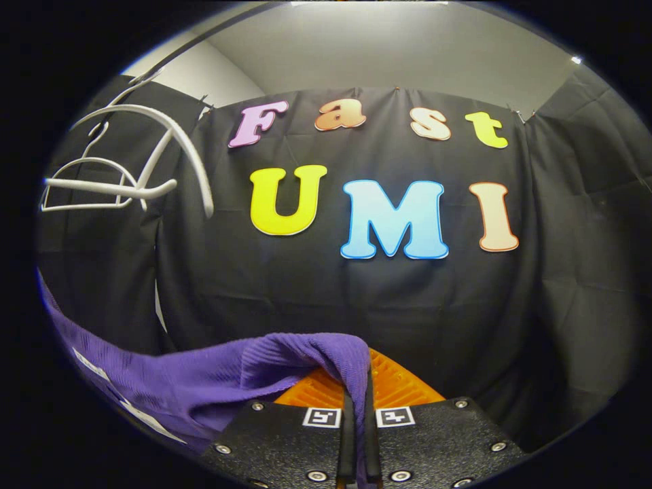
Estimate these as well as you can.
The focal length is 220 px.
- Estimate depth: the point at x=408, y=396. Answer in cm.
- Close to 7.2cm.
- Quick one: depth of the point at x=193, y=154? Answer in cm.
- 87.3cm from the camera.
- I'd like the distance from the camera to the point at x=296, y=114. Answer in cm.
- Approximately 86.0cm.
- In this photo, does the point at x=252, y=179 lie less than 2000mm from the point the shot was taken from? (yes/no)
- yes
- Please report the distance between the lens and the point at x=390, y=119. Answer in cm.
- Around 75.6cm.
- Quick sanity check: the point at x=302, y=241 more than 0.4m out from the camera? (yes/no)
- yes
